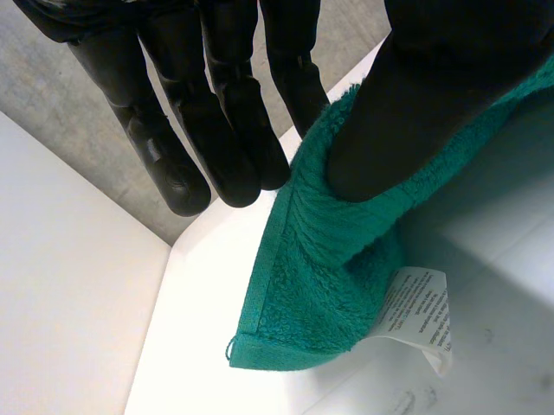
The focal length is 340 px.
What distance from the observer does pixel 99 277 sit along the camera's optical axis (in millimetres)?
471

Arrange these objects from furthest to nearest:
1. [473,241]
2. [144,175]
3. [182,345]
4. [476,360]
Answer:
[144,175] → [182,345] → [473,241] → [476,360]

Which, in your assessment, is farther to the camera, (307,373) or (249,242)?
(249,242)

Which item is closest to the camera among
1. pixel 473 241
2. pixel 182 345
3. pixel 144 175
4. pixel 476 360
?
pixel 476 360

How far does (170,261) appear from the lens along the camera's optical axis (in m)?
0.613

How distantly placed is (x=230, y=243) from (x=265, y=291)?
0.990ft

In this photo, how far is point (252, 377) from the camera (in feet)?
0.733

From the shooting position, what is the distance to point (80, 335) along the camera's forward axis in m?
0.378

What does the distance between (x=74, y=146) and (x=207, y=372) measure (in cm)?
53.5

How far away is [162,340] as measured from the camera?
38.9 cm

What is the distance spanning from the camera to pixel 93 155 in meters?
0.631

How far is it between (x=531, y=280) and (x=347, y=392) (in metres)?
0.096

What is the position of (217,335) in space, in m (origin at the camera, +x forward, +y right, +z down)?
(0.297, -0.053, 0.110)

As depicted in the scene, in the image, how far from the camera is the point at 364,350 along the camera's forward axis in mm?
175

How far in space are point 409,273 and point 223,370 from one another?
161 mm

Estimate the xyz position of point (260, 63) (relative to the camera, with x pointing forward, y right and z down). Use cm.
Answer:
(62.0, -3.1, -26.9)

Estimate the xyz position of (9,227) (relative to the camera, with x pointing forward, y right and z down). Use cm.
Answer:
(41.8, -33.4, 2.2)

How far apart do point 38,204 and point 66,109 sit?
206mm

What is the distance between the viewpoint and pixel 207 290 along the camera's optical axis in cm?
38.7

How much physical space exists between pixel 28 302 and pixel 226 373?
26.0 centimetres

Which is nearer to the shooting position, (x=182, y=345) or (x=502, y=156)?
(x=502, y=156)

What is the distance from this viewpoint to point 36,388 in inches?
12.05

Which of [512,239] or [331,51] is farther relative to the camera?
[331,51]
